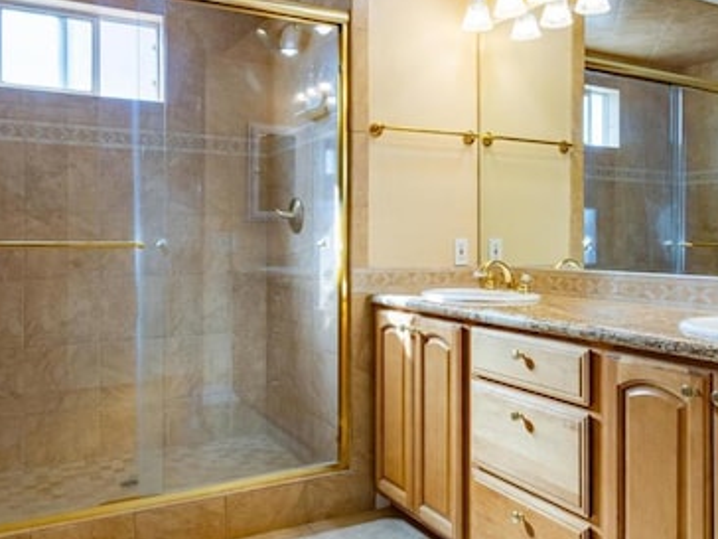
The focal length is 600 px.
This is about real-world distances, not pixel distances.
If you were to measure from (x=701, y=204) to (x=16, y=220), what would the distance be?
2.76m

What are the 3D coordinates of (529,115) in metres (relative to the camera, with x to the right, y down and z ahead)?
(0.72, -0.66, 2.63)

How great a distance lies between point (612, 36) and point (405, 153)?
33.7 inches

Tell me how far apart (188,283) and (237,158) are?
69 centimetres

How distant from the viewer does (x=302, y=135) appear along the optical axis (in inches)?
111

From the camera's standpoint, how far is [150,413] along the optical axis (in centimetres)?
287

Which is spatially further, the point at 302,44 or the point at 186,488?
the point at 302,44

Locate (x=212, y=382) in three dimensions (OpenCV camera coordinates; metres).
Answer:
(-0.77, 0.58, 3.07)

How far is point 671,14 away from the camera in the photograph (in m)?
2.08

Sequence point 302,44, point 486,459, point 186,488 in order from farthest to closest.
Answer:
point 302,44 > point 186,488 > point 486,459

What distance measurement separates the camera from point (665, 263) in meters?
2.12

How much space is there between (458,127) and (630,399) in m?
1.52

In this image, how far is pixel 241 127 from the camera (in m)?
3.03

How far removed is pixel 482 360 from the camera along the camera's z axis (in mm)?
1916

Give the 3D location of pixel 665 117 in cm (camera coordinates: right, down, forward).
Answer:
(103, -52, 214)

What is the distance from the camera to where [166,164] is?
290cm

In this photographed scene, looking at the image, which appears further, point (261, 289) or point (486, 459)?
point (261, 289)

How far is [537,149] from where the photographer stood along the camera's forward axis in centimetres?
263

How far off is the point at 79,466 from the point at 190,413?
0.56m

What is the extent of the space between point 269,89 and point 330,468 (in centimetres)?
181

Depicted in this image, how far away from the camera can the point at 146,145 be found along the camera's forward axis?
2881 millimetres

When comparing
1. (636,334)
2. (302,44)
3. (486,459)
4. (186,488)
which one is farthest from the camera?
(302,44)
